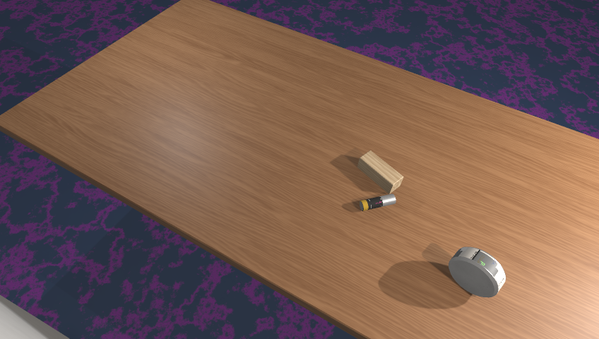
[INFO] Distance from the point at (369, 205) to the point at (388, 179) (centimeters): 7
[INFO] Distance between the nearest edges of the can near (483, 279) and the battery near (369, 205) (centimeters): 15
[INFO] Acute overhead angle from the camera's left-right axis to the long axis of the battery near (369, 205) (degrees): 16
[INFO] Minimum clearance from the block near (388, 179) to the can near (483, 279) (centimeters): 17
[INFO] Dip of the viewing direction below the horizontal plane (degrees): 52
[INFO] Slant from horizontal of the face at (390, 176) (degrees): 0
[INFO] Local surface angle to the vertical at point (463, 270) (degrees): 0
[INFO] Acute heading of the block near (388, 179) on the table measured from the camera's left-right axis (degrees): 49
